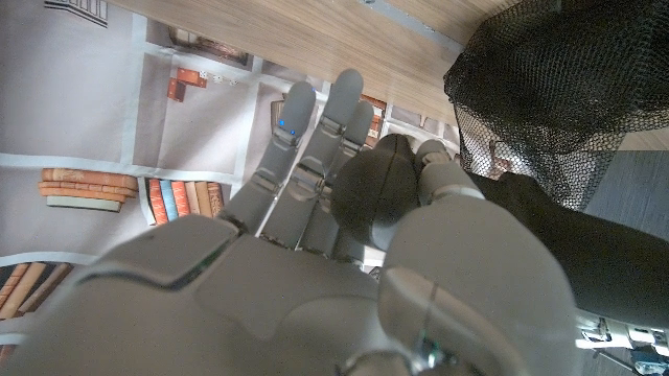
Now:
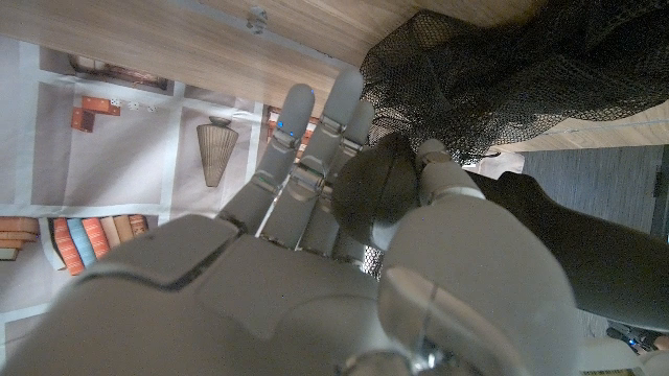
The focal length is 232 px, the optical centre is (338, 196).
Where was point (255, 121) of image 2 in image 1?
[322, 100]
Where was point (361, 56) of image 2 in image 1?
[470, 30]
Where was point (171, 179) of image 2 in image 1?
[245, 151]
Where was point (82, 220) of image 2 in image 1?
[171, 182]
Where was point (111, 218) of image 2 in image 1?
[193, 183]
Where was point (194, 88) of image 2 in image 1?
[272, 64]
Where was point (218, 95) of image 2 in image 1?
[291, 72]
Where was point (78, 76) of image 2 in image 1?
[175, 49]
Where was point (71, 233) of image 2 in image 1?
[162, 193]
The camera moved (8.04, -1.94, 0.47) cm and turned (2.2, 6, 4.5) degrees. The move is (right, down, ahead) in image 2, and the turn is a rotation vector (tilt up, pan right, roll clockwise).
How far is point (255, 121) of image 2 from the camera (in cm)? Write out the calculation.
In image 1: (322, 100)
Lens distortion: small, but non-square pixels can throw off triangulation
Depth ≈ 52.4 cm
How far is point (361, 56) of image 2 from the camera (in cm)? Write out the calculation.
In image 1: (470, 30)
Lens distortion: small, but non-square pixels can throw off triangulation
Depth ≈ 28.6 cm
